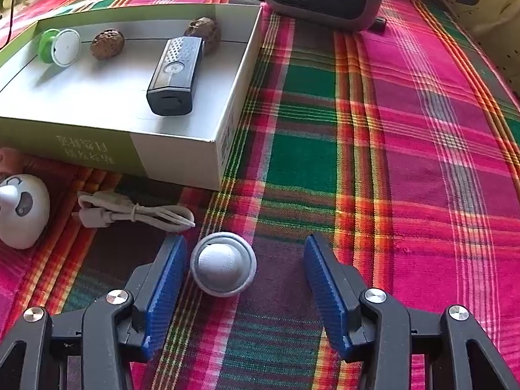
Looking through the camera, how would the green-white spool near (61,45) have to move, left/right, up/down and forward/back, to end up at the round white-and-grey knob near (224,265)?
151 mm right, 140 mm down, 104 mm back
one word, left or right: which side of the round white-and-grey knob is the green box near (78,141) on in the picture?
left
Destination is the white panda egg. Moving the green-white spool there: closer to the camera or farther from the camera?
closer
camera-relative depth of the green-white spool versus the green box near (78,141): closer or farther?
farther
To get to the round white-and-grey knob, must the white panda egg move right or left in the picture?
right
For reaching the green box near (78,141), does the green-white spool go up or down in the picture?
down
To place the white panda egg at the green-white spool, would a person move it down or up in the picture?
up
